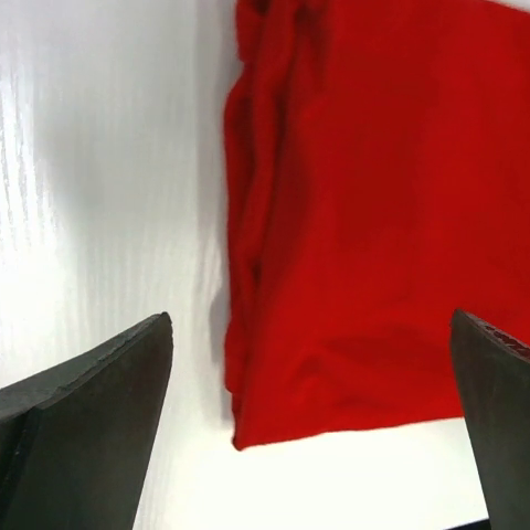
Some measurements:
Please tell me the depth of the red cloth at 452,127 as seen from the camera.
Approx. 8.6 inches
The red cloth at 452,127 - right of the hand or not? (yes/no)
Yes
